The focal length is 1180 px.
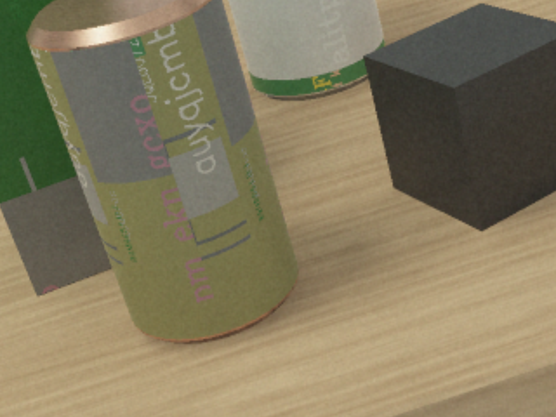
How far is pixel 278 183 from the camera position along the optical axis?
0.530 m

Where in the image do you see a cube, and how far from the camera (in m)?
(483, 112), 0.431 m

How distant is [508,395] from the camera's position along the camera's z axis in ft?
1.219

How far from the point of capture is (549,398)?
37.5 cm

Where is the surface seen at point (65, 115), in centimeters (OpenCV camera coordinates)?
(-7.0, -3.1, 39.6)

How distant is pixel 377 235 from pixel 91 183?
12.0cm

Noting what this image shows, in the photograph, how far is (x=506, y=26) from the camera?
0.461 m

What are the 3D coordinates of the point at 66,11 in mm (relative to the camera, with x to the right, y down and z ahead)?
(-70, -66, 400)

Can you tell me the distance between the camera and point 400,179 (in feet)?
1.606

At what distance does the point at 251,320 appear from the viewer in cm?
42.4

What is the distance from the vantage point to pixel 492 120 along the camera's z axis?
435 mm

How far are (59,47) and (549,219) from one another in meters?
0.192

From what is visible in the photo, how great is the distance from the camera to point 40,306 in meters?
0.485
